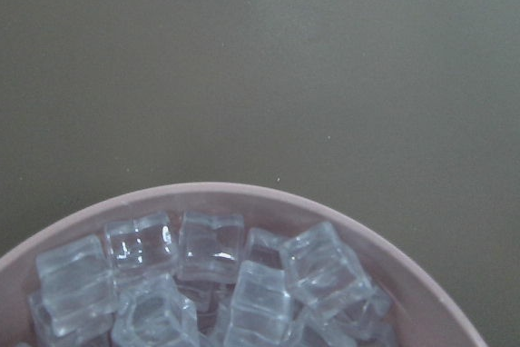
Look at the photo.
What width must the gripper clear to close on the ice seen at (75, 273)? The real width of the ice seen at (75, 273) is roughly 2.3 cm.
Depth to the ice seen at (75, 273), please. The image puts the ice seen at (75, 273) at a depth of 14.3 cm.
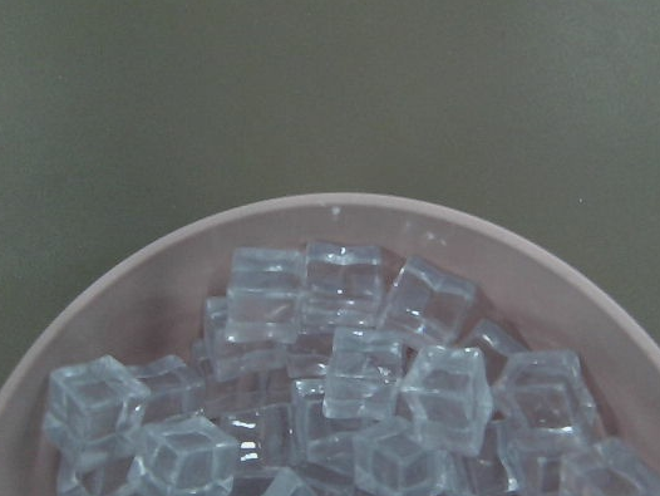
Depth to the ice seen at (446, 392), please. The image puts the ice seen at (446, 392) at a depth of 17.8 cm.
